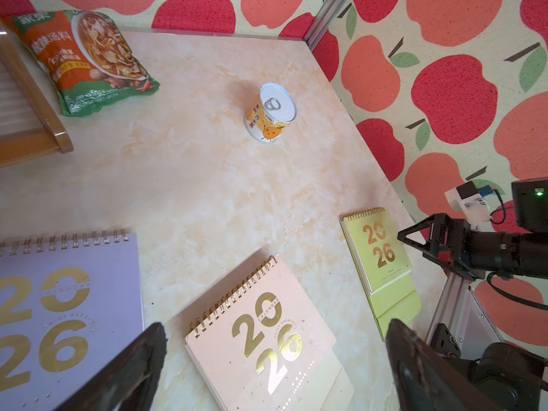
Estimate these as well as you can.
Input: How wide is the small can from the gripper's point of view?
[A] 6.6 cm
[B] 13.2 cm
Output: [A] 6.6 cm
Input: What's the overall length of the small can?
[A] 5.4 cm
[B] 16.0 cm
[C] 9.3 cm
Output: [C] 9.3 cm
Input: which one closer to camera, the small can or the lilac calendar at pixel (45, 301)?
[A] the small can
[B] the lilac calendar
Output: [B] the lilac calendar
